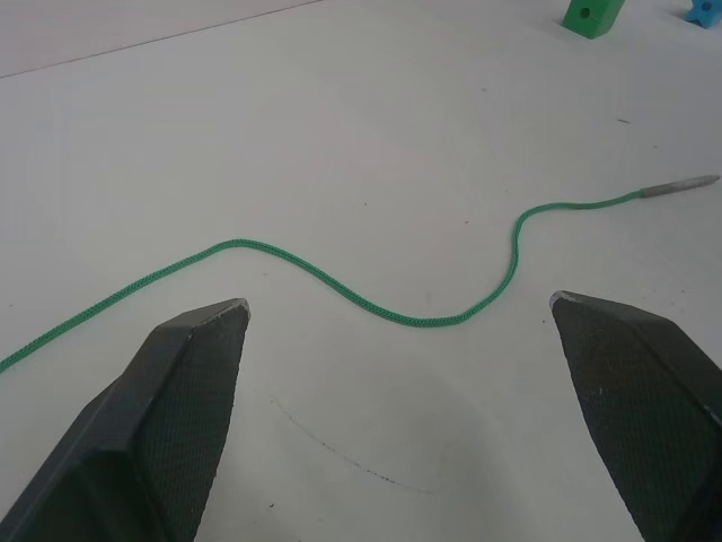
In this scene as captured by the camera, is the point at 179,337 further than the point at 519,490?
No

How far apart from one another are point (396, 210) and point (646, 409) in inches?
5.37

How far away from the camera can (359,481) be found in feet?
0.404

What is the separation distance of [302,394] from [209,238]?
75 millimetres

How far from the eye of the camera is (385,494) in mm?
121

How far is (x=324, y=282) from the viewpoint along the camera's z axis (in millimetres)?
167

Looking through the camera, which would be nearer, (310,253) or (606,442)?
(606,442)

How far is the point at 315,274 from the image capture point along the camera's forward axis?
0.169m

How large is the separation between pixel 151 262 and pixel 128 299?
0.057ft

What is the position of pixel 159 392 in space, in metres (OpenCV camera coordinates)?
(-0.028, 0.017, 0.062)

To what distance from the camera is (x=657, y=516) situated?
67mm

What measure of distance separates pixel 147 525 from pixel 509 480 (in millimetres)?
98

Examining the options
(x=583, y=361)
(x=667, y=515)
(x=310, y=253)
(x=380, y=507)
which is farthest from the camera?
(x=310, y=253)

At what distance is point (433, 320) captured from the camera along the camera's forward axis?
0.159m

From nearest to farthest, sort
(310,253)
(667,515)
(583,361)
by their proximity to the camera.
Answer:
(667,515) → (583,361) → (310,253)

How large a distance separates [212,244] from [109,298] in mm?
41

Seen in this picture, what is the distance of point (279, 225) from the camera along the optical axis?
7.19 inches

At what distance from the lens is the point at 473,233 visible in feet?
0.615

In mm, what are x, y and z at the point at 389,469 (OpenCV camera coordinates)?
(8, 56, 125)

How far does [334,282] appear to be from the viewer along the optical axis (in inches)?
6.51

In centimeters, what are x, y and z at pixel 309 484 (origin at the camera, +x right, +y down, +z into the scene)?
(-1.4, 5.9, 12.1)

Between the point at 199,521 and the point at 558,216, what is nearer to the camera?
the point at 199,521

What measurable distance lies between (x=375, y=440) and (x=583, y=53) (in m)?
0.324
